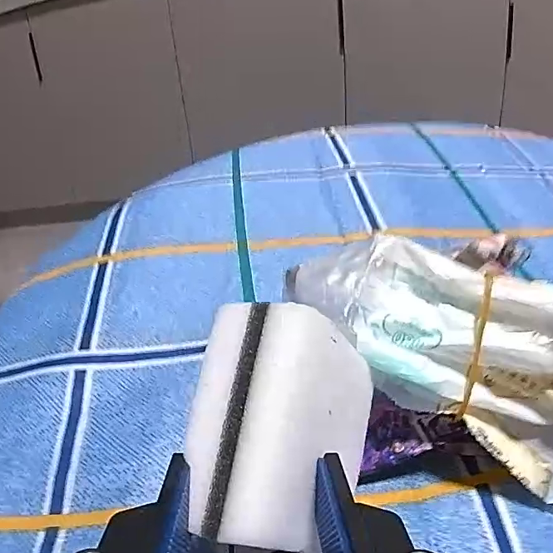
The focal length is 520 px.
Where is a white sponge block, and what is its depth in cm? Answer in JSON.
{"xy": [285, 387], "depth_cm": 11.3}
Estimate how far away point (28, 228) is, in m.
1.618
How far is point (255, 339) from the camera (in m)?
0.118
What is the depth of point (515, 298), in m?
0.143
